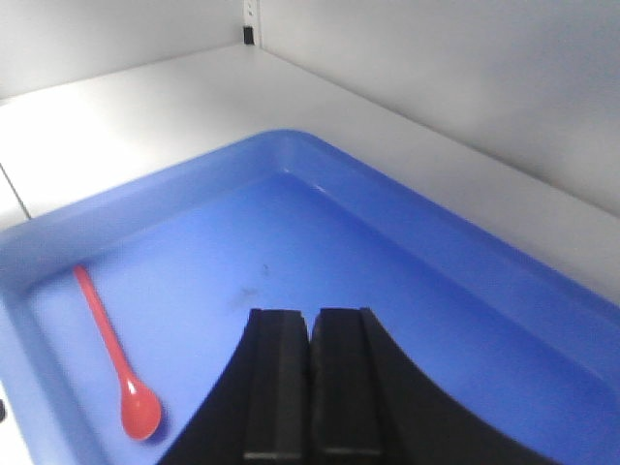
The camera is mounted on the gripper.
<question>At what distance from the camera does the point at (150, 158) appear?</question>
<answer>Roughly 16.6 inches.</answer>
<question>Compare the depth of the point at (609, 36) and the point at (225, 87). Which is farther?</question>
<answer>The point at (225, 87).</answer>
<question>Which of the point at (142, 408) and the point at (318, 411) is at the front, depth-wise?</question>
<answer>The point at (318, 411).</answer>
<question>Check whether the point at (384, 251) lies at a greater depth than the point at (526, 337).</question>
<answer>Yes.</answer>
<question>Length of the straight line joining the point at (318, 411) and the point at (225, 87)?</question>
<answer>Roughly 20.1 inches.</answer>
